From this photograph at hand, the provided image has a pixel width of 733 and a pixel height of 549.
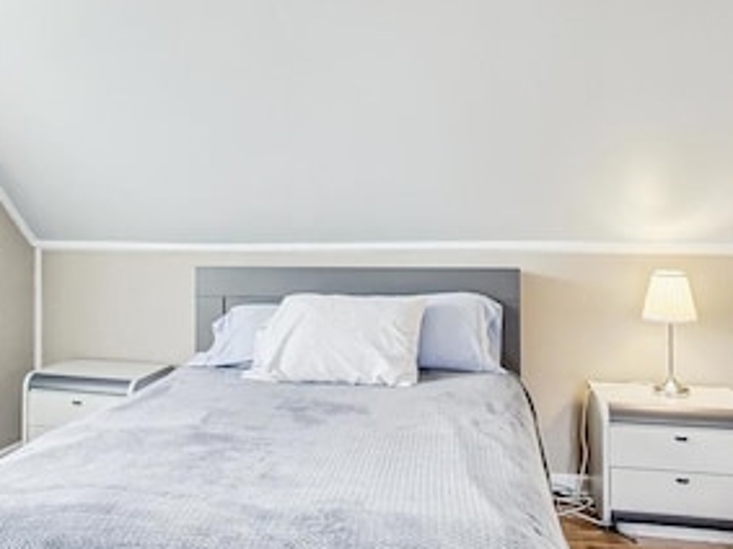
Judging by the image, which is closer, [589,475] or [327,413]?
[327,413]

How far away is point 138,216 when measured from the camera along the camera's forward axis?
401 cm

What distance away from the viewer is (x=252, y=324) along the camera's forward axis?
12.1 feet

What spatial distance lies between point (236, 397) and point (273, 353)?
0.46 m

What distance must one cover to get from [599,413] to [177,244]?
219 centimetres

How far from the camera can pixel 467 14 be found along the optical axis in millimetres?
2997

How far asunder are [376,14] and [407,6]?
0.12 metres

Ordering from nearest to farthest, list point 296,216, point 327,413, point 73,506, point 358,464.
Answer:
point 73,506 → point 358,464 → point 327,413 → point 296,216

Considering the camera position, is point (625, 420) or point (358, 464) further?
point (625, 420)

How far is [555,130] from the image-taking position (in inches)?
132

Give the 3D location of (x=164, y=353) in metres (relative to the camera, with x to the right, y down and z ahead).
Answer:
(-1.06, 0.42, 4.20)

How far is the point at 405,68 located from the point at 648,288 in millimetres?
1435

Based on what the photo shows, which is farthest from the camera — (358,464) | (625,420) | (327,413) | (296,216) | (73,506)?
(296,216)

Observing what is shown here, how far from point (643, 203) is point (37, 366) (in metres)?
3.17

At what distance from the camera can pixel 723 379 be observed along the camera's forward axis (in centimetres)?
368

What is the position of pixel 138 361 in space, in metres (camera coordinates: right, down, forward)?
(-1.20, 0.46, 4.20)

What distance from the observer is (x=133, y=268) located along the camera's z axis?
166 inches

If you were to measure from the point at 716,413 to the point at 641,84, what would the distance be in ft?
4.23

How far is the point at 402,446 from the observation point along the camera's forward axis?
224 centimetres

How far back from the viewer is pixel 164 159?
367 centimetres

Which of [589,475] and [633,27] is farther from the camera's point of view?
[589,475]

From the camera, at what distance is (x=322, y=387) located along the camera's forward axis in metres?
3.07

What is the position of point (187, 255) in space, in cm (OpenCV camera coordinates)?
(-93, -9, 416)
